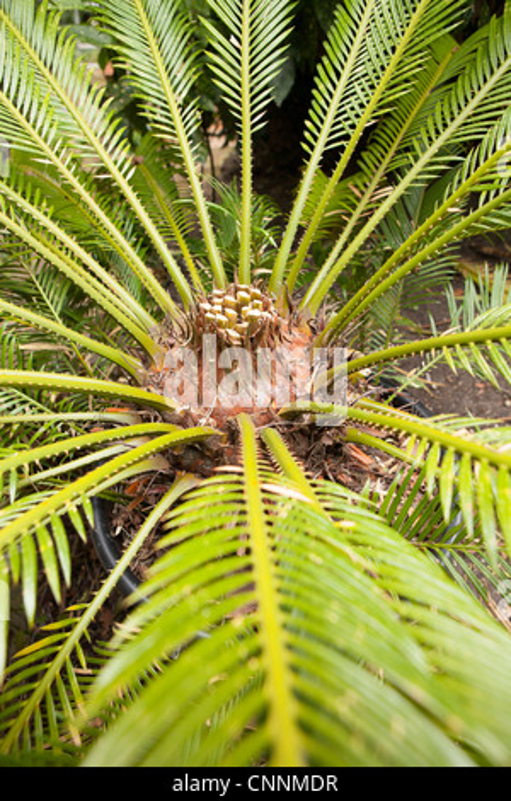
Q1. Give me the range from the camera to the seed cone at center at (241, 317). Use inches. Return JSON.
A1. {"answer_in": 28.7}

